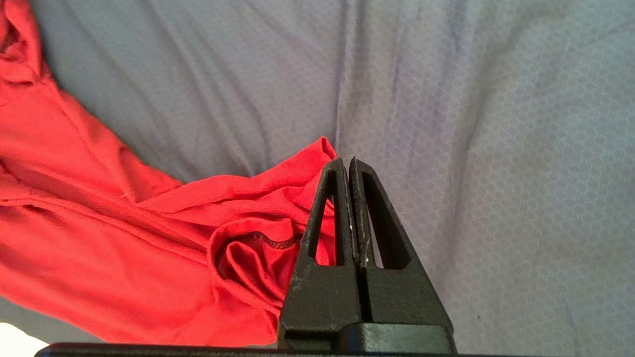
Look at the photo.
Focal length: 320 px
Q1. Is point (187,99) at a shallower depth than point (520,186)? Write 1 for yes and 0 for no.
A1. 0

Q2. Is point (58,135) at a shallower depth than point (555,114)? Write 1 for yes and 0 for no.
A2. 0

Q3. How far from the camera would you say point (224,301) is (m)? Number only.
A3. 0.27

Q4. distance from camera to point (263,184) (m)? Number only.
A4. 0.28

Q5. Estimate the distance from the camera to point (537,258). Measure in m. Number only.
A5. 0.24

